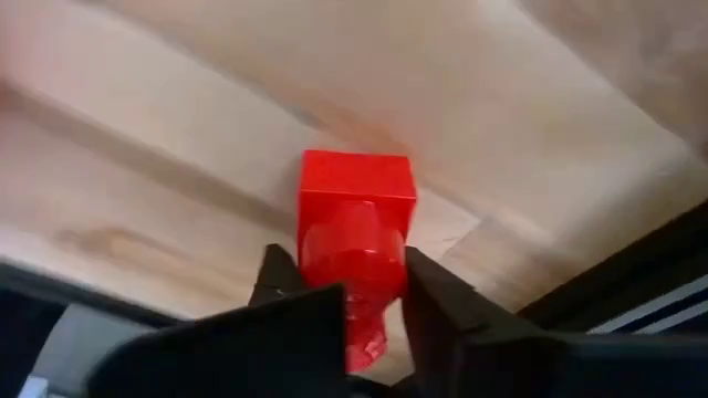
What's the distance from my viewpoint to the red block at (356, 210)? (Unit: mm) Answer: 88
Please report the distance between the lens and the point at (314, 237). (Unit: mm) Answer: 88
Say how far the point at (314, 237) is from the red block at (356, 210). (Unit: mm) Answer: 12
